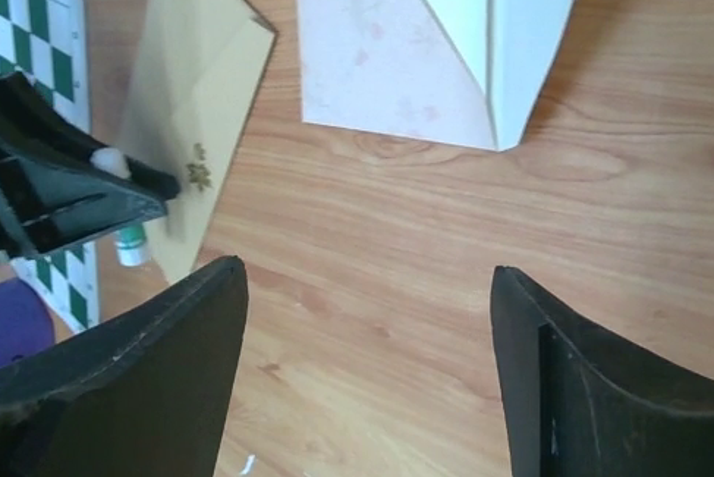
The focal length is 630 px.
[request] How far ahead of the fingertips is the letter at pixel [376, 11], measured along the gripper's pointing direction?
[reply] ~6.1 inches
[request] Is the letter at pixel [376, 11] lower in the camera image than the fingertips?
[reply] no
